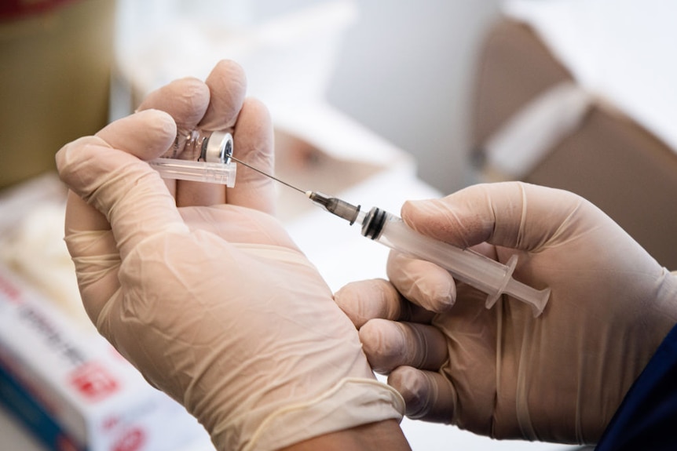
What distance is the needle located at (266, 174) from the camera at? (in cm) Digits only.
34.9
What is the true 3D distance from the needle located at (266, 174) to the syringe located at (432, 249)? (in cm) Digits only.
5.8
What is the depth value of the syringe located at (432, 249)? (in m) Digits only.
0.340
